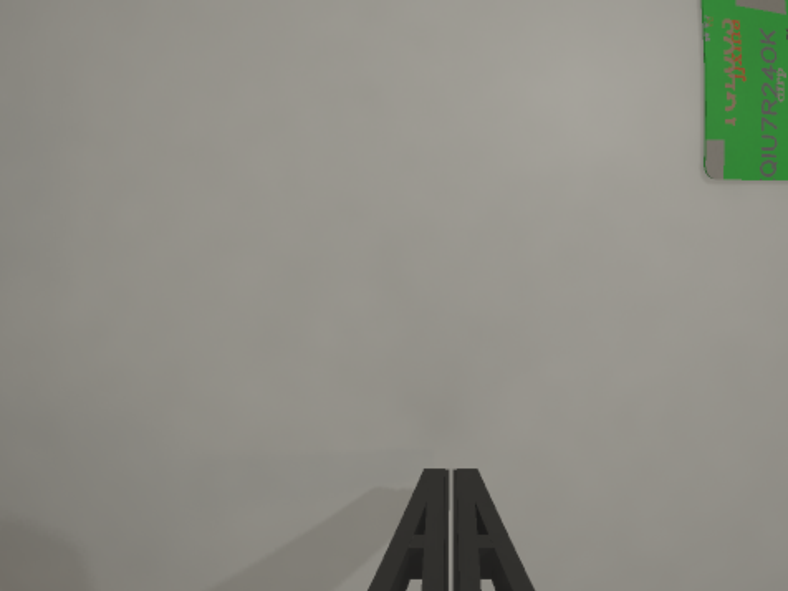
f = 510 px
Starting from the current fingertip position, how should the arm move in the gripper frame to reach the card seen at (778,12)? Roughly is fine. Answer: Reaching the card seen at (778,12) means the fingers travel 75 millimetres to the right, 105 millimetres up and 10 millimetres forward.
Starting from the current fingertip position, how should the arm move in the gripper frame to reach the point at (644,250)? Roughly is fine. Answer: Reaching the point at (644,250) means the fingers travel 41 millimetres to the right, 50 millimetres up and 11 millimetres forward.
Starting from the current fingertip position, how should the arm move in the gripper frame to reach the point at (101,232)? Roughly is fine. Answer: Reaching the point at (101,232) means the fingers travel 81 millimetres to the left, 54 millimetres up and 7 millimetres forward.
Starting from the current fingertip position, how should the arm move in the gripper frame to reach the point at (653,164)? Roughly is fine. Answer: Reaching the point at (653,164) means the fingers travel 42 millimetres to the right, 68 millimetres up and 11 millimetres forward.
